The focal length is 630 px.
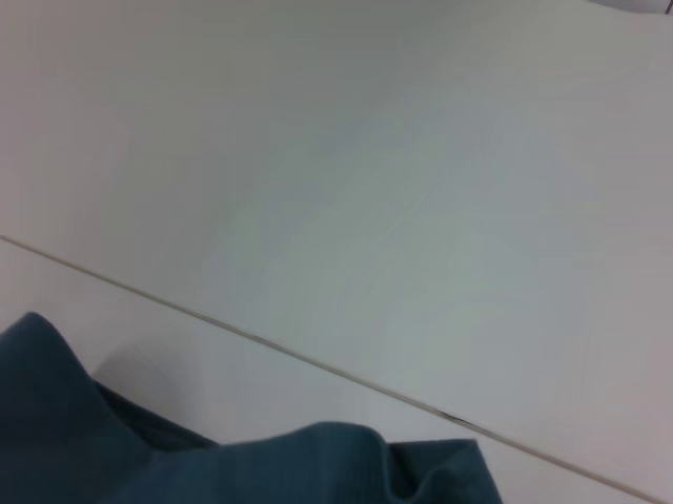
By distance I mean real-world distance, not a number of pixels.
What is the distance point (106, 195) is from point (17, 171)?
64 millimetres

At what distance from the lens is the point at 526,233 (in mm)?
432

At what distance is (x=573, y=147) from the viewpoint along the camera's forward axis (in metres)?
0.509

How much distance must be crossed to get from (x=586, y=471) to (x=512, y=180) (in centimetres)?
22.6

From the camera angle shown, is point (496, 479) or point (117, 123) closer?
point (496, 479)

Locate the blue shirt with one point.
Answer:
(264, 463)

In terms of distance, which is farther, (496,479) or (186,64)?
(186,64)

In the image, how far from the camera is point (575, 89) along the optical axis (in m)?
0.573

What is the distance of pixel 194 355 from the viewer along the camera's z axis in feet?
1.110

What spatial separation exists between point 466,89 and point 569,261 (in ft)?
0.677

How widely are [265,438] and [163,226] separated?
0.529 feet

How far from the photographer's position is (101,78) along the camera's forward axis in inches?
20.17

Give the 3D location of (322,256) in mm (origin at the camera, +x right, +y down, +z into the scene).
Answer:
(-13, 1, 398)

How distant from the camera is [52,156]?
0.440m

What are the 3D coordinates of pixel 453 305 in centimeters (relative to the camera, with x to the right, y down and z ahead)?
(6.6, 3.0, 38.1)

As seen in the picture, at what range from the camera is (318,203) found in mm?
433

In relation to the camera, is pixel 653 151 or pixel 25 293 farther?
pixel 653 151

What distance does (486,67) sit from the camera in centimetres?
58.6
